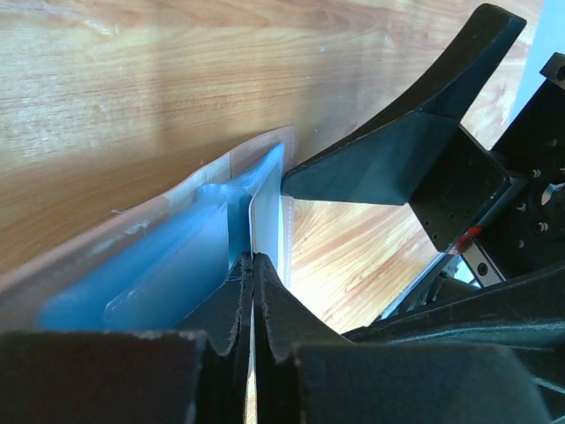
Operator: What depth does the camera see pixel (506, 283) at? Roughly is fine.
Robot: roughly 12 cm
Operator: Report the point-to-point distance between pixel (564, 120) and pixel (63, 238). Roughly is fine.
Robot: roughly 19 cm
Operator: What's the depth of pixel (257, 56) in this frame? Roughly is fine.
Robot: roughly 16 cm
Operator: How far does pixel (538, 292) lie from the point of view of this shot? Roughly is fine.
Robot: roughly 11 cm
